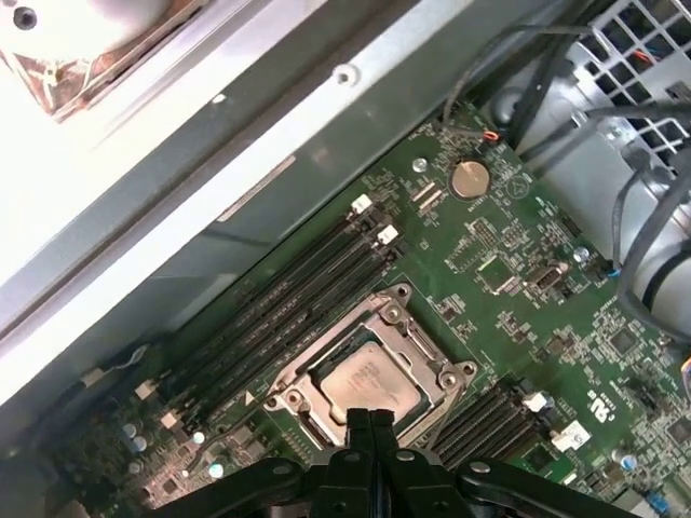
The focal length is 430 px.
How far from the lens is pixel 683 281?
0.245 m

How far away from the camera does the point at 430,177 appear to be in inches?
9.21

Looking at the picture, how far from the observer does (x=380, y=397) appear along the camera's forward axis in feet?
0.742

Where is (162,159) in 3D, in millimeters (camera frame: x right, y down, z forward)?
(-36, -21, 84)

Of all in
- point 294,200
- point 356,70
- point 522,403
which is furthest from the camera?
point 522,403

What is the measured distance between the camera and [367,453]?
0.373ft

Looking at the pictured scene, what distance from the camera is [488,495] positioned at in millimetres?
102

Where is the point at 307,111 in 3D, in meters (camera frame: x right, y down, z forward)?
(-0.007, -0.031, 0.086)

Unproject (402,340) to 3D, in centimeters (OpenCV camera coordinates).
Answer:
(3.1, 4.1, 22.7)

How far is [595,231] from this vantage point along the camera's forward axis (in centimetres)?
24.5

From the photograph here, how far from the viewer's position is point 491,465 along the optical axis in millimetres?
108

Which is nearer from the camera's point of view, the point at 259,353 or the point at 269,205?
the point at 269,205

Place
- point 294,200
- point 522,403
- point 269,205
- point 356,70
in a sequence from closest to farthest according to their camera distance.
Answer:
point 356,70, point 269,205, point 294,200, point 522,403

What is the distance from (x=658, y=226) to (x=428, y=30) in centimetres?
15.2

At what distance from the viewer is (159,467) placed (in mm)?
236

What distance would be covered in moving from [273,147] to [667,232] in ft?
0.839

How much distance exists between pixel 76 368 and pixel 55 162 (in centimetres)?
15.7

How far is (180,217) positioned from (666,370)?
0.265 meters

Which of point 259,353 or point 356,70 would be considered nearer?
point 356,70

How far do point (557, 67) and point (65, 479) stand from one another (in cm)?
35.0

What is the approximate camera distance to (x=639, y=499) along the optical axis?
0.224 metres

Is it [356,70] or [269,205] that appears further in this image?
[269,205]

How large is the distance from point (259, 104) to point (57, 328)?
61mm
